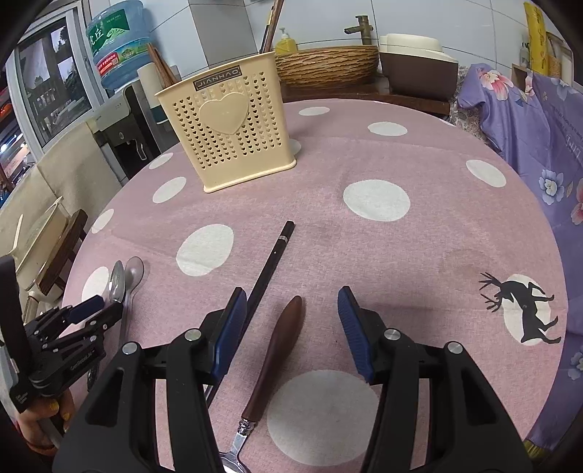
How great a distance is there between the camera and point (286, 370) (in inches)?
4.95

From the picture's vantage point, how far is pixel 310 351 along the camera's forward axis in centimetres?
13.3

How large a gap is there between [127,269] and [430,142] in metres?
0.463

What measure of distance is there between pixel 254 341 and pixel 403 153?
11.25 inches

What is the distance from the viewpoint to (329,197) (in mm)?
230

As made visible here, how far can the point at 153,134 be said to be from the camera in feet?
2.112

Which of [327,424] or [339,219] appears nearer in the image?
[327,424]

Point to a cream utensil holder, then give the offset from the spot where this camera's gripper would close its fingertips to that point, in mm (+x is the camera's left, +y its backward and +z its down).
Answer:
(228, 127), offset (74, -100, -160)

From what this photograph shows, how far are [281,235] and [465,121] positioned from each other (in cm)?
63.2

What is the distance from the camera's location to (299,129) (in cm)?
37.7

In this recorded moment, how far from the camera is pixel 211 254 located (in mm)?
209

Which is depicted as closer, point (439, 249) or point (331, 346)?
point (331, 346)

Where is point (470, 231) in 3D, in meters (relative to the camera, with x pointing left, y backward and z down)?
(-0.170, -0.163, -0.003)

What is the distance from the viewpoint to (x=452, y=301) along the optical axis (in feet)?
0.424

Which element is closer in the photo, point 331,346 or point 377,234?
point 331,346

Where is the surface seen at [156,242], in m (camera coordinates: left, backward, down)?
(0.168, -0.242, 0.009)

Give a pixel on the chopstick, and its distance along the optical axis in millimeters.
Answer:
(272, 262), 185 millimeters

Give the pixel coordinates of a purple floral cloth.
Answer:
(528,120)

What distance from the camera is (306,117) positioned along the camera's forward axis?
42.2 cm

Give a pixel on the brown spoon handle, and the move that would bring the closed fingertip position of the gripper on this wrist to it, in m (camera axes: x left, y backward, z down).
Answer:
(281, 342), offset (0.008, -0.005, 0.033)

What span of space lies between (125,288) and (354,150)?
0.341m
